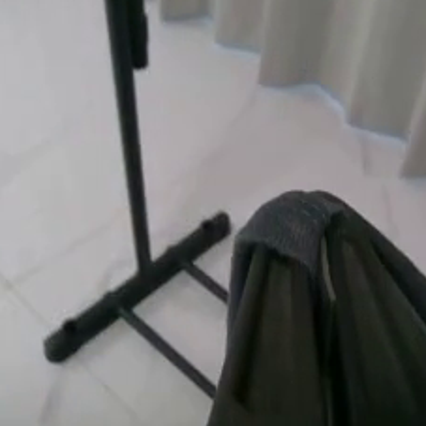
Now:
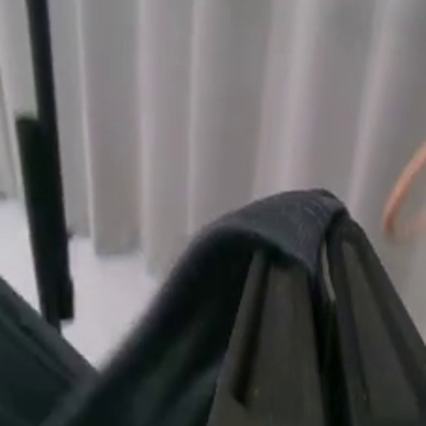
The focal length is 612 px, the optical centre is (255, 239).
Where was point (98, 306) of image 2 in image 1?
[164, 76]
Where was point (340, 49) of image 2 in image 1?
out of view
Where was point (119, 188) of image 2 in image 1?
out of view
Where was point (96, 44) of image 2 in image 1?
out of view
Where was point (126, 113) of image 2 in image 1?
out of view
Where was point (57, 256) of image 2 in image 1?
out of view
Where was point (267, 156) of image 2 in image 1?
out of view
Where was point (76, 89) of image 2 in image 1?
out of view
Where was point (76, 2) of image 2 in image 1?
out of view
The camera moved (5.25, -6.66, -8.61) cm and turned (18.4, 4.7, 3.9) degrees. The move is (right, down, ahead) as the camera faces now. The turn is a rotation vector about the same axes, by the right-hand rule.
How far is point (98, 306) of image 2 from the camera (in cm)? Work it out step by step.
Same point in image 1: (164, 76)
Lens distortion: small
With the camera's turn undone = (164, 76) rotated by (-18.4, -4.7, -3.9) degrees = (111, 283)
Disparity in y = 283 - 306 = -23 px
Pixels from centre = 283 - 239 = 44 px
Depth = (focal length * move down - pixels from centre * move ahead) / disparity = (612 * (-6.66) - 44 * (-8.61)) / (-23) = (-4075.92 - (-378.84)) / (-23) = -3697.08 / (-23) = 160.7 cm
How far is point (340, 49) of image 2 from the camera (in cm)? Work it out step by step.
Same point in image 1: out of view, so can't triangulate
Estimated depth: about 113.2 cm
